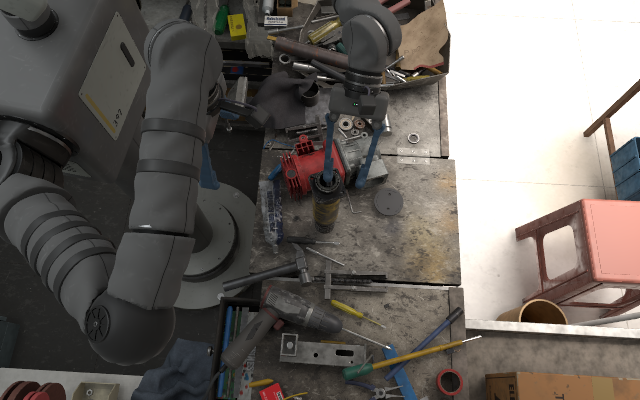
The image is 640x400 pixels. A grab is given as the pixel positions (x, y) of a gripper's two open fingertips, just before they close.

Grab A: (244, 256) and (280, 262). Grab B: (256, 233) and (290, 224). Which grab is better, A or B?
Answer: B

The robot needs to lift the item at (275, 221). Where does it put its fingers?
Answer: [[257, 226], [288, 220]]

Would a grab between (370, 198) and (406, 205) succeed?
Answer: Yes

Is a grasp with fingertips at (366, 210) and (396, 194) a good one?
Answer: No

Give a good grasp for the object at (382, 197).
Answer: [[372, 195], [405, 209]]

